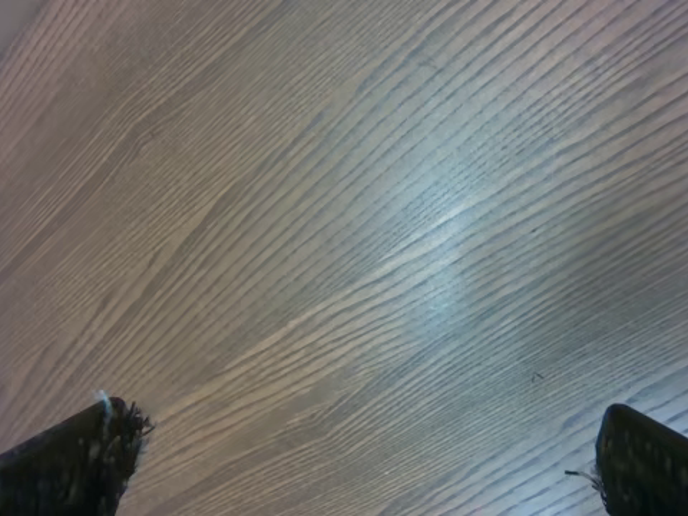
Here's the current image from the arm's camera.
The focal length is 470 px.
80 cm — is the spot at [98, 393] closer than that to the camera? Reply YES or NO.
YES
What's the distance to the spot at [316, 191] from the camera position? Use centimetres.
Around 36.3 cm.
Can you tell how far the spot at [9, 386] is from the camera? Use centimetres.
Estimated at 51.0 cm.
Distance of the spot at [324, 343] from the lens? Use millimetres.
Its depth is about 373 mm.
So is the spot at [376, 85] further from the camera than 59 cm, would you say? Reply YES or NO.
NO
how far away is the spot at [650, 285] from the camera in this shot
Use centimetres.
Its depth is about 28.6 cm.
